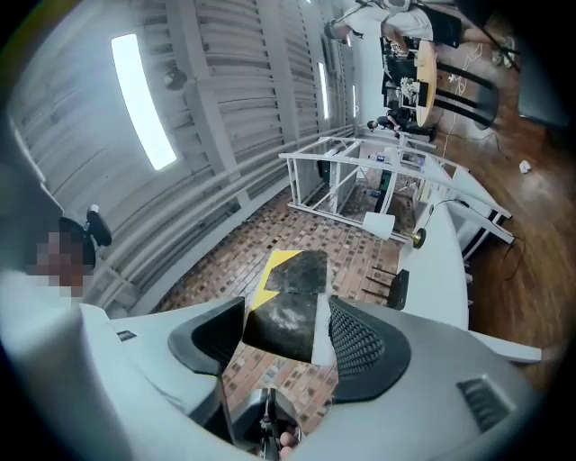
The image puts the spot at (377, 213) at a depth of 0.83 meters.
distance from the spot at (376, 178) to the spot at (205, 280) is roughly 2.99 meters
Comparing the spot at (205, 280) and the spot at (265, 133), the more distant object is the spot at (265, 133).
